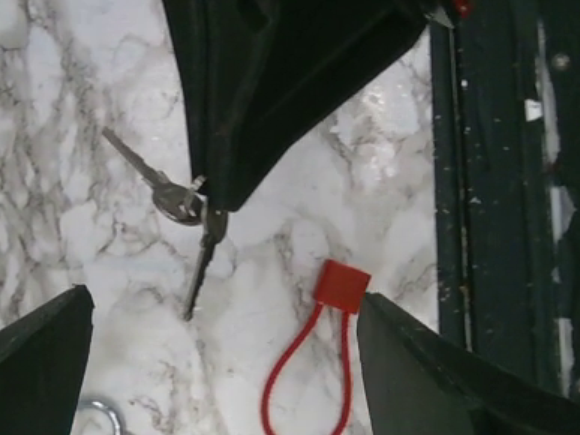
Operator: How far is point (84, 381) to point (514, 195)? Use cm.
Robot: 34.2 cm
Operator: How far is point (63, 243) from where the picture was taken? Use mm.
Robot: 416 mm
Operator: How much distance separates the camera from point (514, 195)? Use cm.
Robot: 44.7 cm
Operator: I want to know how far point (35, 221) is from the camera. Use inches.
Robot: 16.4 in
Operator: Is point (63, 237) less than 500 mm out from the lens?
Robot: yes
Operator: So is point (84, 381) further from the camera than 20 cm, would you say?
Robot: yes
